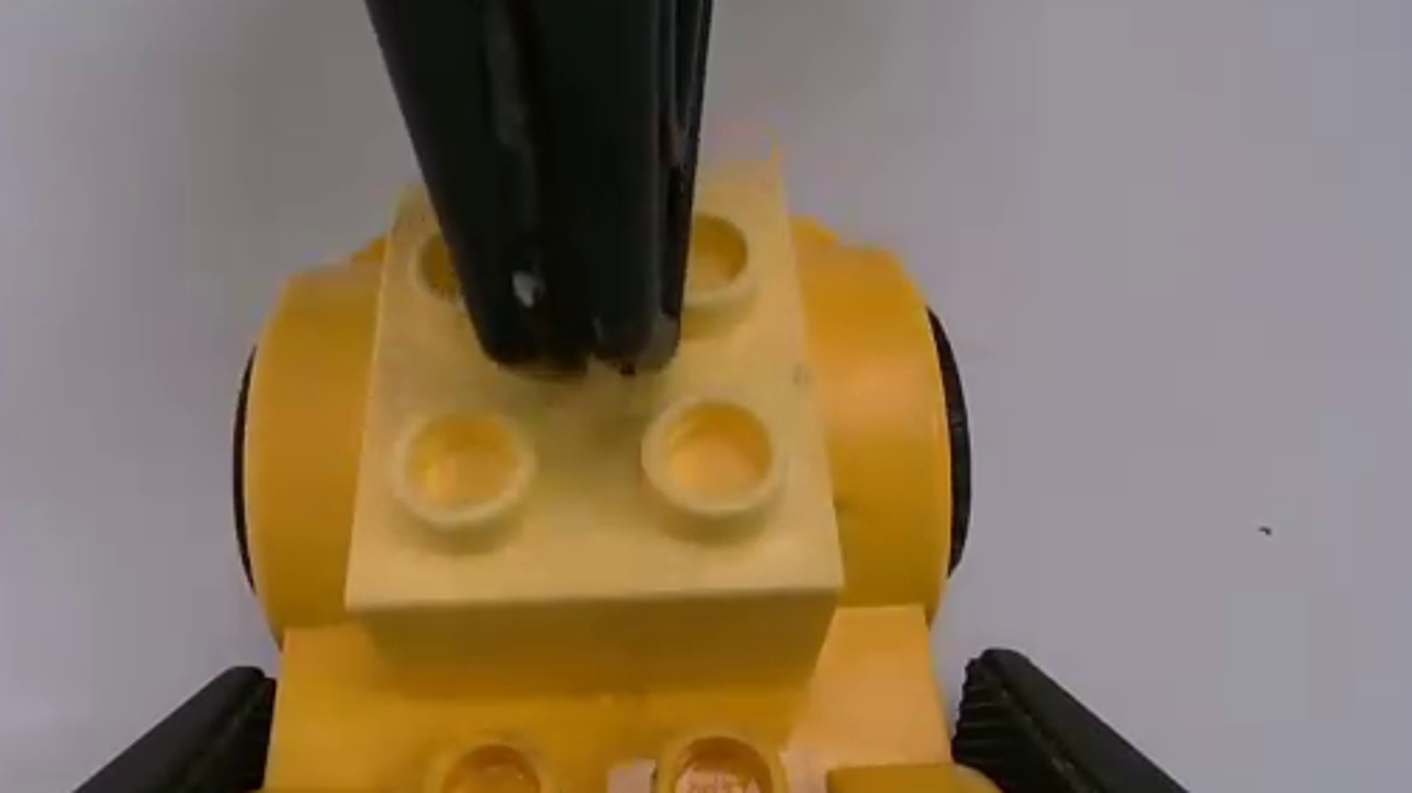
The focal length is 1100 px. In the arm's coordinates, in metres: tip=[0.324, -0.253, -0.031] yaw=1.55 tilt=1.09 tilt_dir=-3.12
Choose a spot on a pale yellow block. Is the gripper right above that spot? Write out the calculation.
Pale yellow block: at (592, 521)
Where the gripper would land: (620, 727)
Error right in the picture ≈ 0.002 m
Error up in the picture ≈ 0.003 m
Picture right, in the arm's axes = (cos(yaw), sin(yaw)) = (cos(1.55), sin(1.55)) = (0.021, 1.000)
Picture up, in the arm's axes = (-sin(yaw), cos(yaw)) = (-1.000, 0.021)
Move = error right × picture right + error up × picture up = 0.002 × (0.021, 1.000) + 0.003 × (-1.000, 0.021) = (-0.003, 0.002) m
Goal = tip + move = (0.324, -0.253) + (-0.003, 0.002) = (0.321, -0.251) m
Distance to move = √((-0.003)² + 0.002²) = 0.004 m
Lined up (within 0.02 m)? 0.004 < 0.02, so yes
